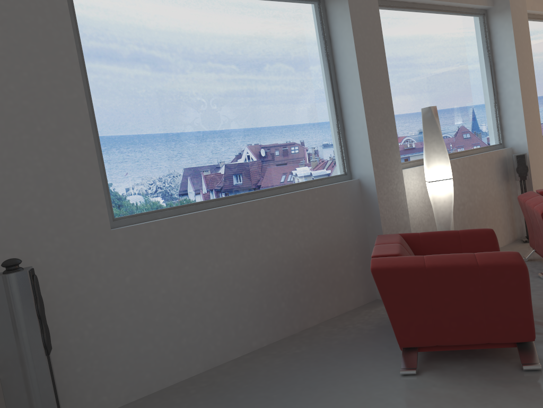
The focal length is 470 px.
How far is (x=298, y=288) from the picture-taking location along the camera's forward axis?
411cm

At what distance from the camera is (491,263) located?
2.86m

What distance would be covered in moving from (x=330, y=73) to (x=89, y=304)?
2.98m

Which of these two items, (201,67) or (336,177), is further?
(336,177)

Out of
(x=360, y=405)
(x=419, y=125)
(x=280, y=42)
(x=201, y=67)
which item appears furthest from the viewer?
(x=419, y=125)

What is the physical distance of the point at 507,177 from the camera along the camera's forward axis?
603cm

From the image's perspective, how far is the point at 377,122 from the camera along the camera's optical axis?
14.6 feet

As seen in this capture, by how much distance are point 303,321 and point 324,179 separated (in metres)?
1.32

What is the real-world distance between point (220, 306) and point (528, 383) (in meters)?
2.13

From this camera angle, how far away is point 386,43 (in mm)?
5031

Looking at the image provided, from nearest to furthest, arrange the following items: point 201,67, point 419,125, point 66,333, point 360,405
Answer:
1. point 360,405
2. point 66,333
3. point 201,67
4. point 419,125

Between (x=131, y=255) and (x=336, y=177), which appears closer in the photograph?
(x=131, y=255)

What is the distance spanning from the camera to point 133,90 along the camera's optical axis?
348 centimetres

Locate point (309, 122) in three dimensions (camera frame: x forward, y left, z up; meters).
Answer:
(4.40, -0.35, 0.76)

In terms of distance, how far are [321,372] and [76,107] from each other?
2.44 metres

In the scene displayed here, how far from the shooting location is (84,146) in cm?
315

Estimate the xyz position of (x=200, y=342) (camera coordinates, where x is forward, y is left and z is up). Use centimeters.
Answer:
(357, 54, -105)

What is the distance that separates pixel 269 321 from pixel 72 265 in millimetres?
1637

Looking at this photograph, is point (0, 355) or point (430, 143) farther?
point (430, 143)

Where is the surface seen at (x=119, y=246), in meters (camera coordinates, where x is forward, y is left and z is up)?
(3.26, 1.06, -0.29)

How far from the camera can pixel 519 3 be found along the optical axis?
19.5 feet

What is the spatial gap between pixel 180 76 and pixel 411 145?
2752 mm

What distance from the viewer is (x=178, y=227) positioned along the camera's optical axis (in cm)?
351
